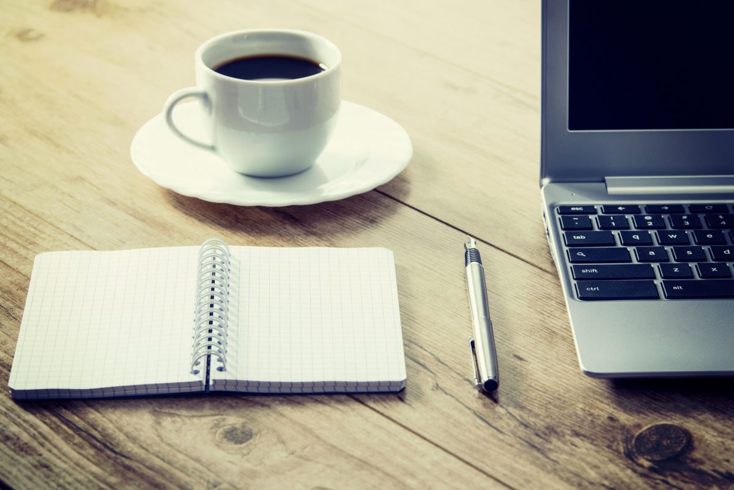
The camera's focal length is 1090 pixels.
Between the white coffee cup located at (264, 104) and the white saucer located at (326, 180), the distance is 6.3 cm.
As far as I can tell, the silver pen is 52.8 cm from the camera.
In terms of distance to the camera, between the point at (708, 167) and the open notebook the larger belongs to the point at (708, 167).
The nearer to the camera, of the spiral binding wire and the white saucer, is the spiral binding wire.
From the lens, the white coffee cup located at (264, 104) is about 57.3 cm away.
In camera coordinates, the point at (243, 273) has a depth of 54.5 cm.
